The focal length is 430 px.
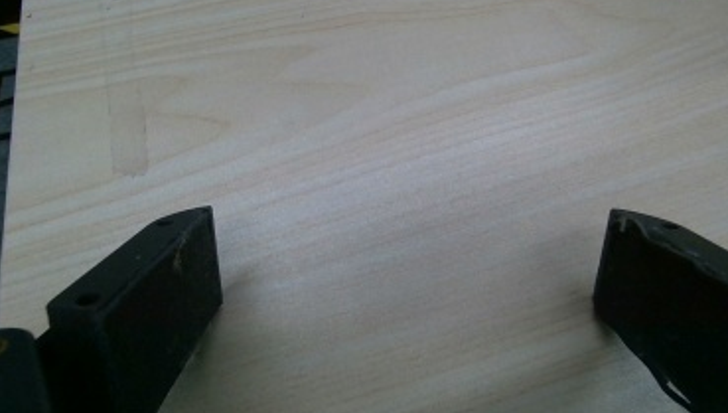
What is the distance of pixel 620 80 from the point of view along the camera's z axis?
0.127 metres

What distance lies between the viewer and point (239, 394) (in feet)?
0.291

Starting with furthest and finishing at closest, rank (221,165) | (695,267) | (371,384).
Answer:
(221,165), (371,384), (695,267)

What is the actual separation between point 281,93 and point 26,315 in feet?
0.273

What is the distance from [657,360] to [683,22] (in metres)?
0.123

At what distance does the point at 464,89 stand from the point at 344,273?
0.217ft

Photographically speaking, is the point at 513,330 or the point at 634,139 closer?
the point at 513,330

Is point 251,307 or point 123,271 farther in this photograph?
point 251,307

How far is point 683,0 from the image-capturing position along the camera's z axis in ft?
0.472

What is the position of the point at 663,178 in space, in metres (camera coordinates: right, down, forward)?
(0.079, -0.007, 0.111)

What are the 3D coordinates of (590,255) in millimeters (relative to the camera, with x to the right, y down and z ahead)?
(54, 12, 101)

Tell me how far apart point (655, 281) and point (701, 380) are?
0.052 ft

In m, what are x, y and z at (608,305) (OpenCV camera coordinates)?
(0.051, 0.020, 0.087)

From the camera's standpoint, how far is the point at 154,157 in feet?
0.384

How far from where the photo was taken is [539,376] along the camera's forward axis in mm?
89

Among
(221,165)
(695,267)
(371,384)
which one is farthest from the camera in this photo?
(221,165)

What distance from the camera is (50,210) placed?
0.361 ft

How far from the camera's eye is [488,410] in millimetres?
86

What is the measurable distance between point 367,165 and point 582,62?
0.252ft

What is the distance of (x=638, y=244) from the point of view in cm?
7.4

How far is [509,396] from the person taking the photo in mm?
87

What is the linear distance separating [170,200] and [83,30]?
0.077 metres
